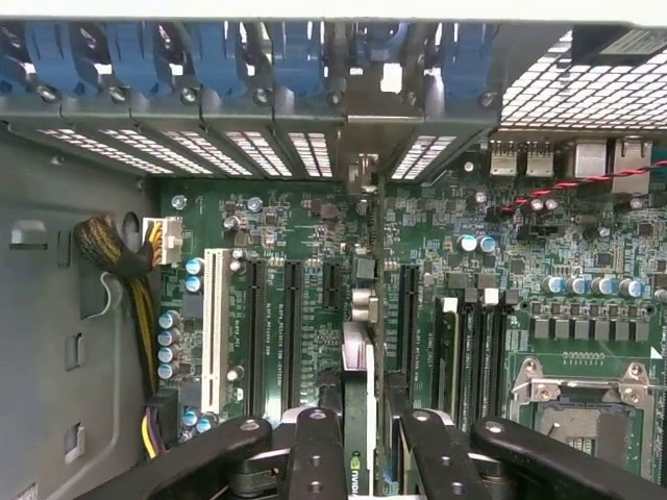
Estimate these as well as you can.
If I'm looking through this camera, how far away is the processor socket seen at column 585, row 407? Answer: ~0.21 meters
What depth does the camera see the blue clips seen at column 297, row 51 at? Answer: ~0.09 meters
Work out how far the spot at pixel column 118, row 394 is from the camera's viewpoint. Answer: ~0.20 meters
